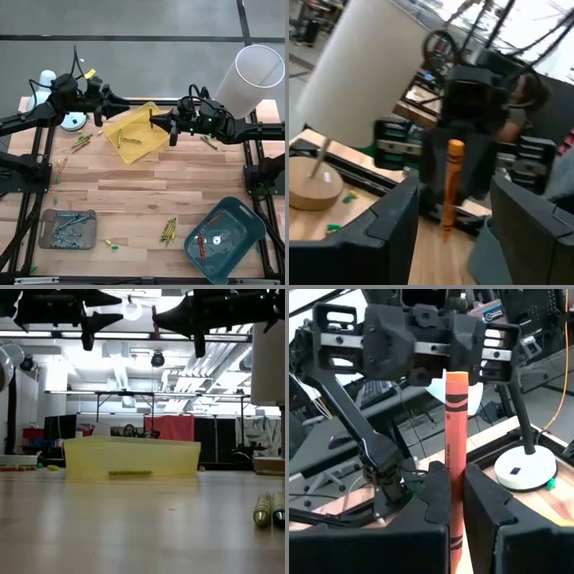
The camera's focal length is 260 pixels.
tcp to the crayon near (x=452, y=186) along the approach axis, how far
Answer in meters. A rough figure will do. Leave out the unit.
0.07
